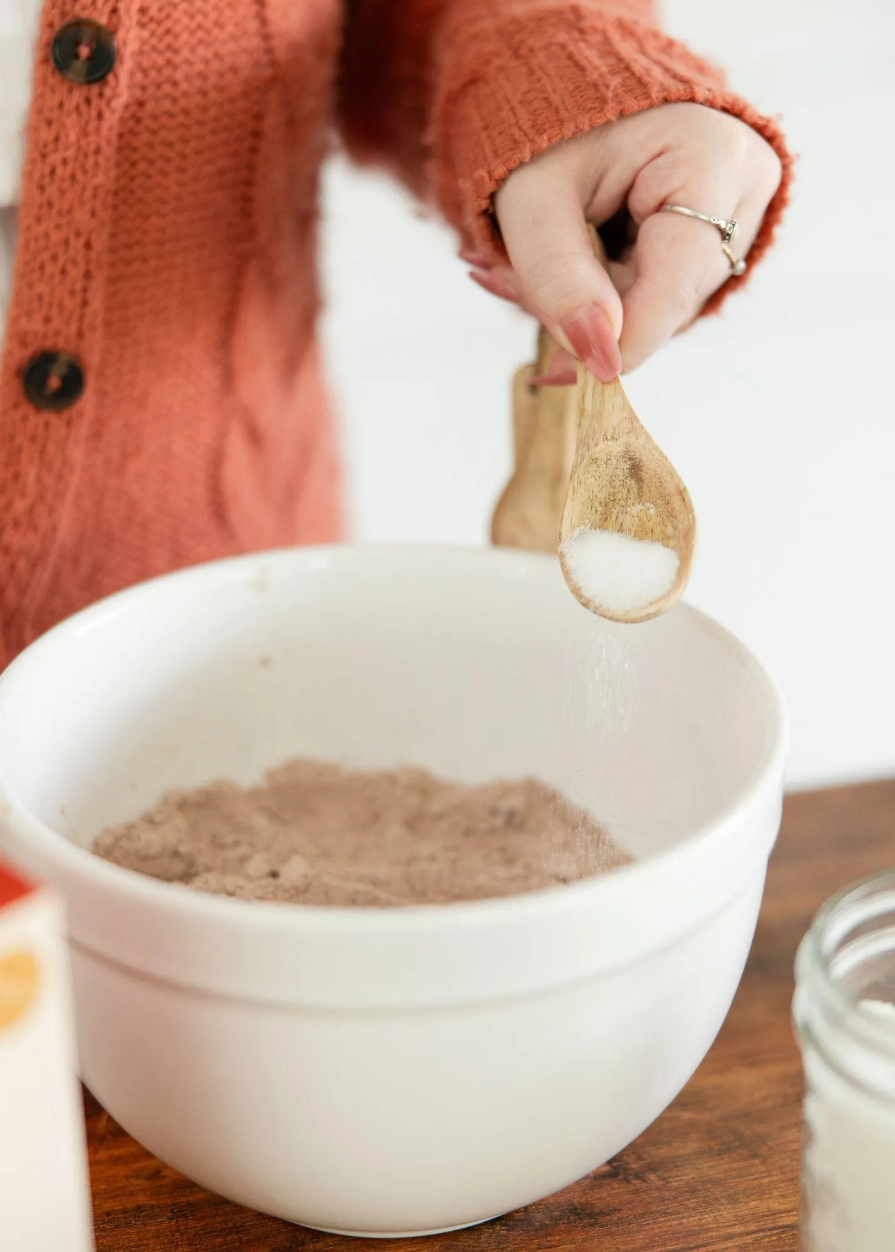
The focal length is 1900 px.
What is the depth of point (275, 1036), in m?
0.332
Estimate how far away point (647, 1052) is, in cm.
35.4
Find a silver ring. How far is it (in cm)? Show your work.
Location: (722, 230)
Endpoints: (663, 204), (744, 261)
Size in pixels = √((744 - 663)² + (261 - 204)²) = 99 px
True size ≈ 2.2 cm
Depth = focal length × true size / size in pixels = 1900 × 2.2 / 99 = 42.2 cm
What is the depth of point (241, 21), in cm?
47.7
